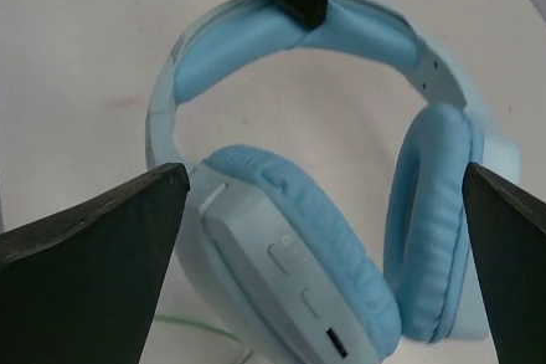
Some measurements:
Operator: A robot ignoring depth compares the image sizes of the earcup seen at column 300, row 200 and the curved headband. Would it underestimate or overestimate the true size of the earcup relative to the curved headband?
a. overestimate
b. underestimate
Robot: a
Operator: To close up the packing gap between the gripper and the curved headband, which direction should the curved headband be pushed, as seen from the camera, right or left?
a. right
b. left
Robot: a
